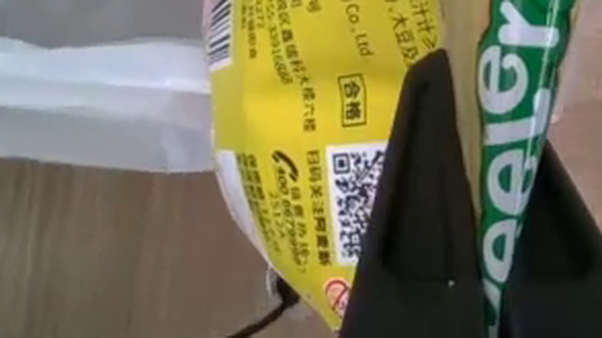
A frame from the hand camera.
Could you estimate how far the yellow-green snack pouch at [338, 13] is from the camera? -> It's about 0.112 m away.
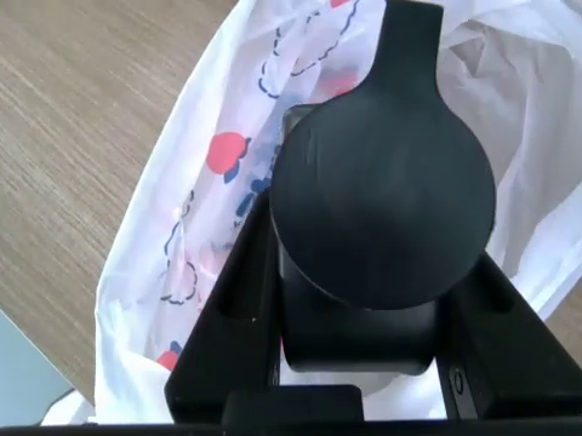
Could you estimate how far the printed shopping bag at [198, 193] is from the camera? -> It's about 0.228 m away.
